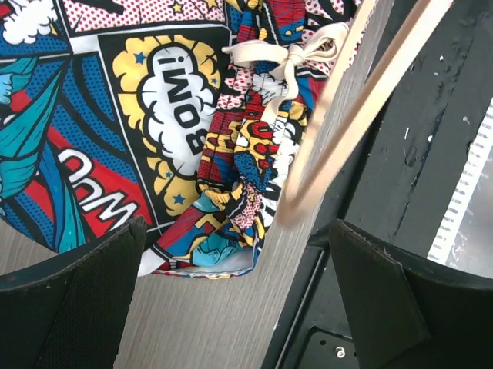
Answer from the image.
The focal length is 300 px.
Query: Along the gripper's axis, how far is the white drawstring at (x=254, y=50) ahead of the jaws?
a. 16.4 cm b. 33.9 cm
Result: a. 16.4 cm
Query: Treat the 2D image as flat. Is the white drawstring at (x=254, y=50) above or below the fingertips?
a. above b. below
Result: a. above
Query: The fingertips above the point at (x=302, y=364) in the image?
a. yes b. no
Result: a. yes
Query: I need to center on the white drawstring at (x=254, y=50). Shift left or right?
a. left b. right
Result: b. right
